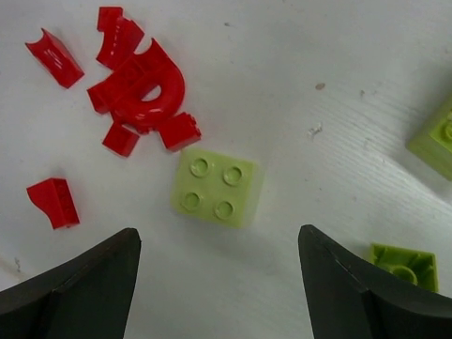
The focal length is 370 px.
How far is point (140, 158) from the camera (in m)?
0.237
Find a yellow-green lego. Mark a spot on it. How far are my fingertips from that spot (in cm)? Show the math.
Where the fingertips would meet: at (218, 234), depth: about 14.9 cm
Yellow-green lego: at (218, 186), depth: about 17.0 cm
Forward = object depth - fingertip depth = 17.0 - 14.9 = 2.1 cm
Right of the fingertips: about -0.1 cm
Down from the fingertips: about -1.9 cm
Distance = sqrt(forward^2 + right^2 + down^2) = sqrt(2.1^2 + (-0.1)^2 + (-1.9)^2) = 2.8 cm
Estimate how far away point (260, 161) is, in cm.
22.4
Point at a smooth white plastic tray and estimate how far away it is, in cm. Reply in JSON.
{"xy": [386, 31], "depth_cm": 21.5}
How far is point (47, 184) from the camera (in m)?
0.232
